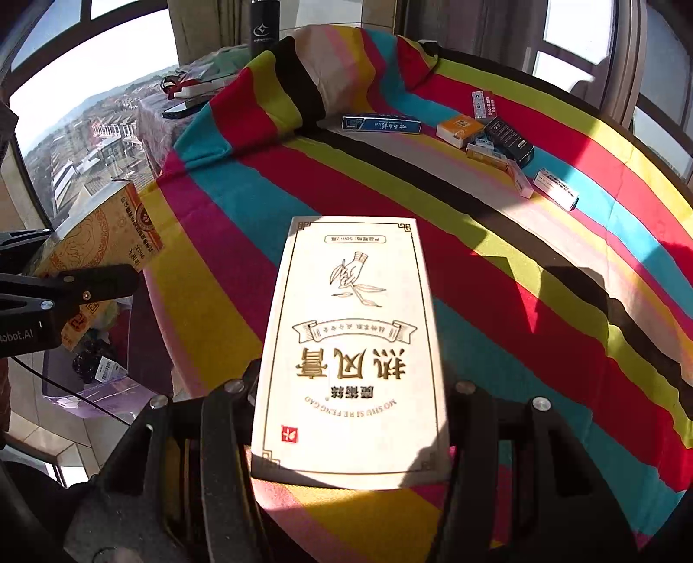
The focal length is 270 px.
Less than 20cm from the camera: is that where the orange-and-white box near [458, 129] is? Write 1 for yes and 0 for no.
Answer:
0
the depth at the white-and-red slim box near [556, 189]? Answer in cm. Leave out the unit.
Answer:
29.1
Order the black box near [509, 141] and the multicolour striped cloth near [497, 277] by distance to the camera: which is closest?
Answer:
multicolour striped cloth
Can you see whether the long blue toothpaste-style box near [381, 123] or the spot at [517, 270] is farther from the camera?
Answer:
long blue toothpaste-style box near [381, 123]
From this vantage point, how far off is the hand-and-leaf drawing near [353, 271]? Answer in cm. Leave out the unit.
Answer:
9.1
Who's farther from the camera here, the spot at [471, 196] or the spot at [324, 357]?
Answer:
spot at [471, 196]
How far is the spot at [286, 304] from where the picture was taken? Answer in cm. Leave out the unit.
Answer:
8.4
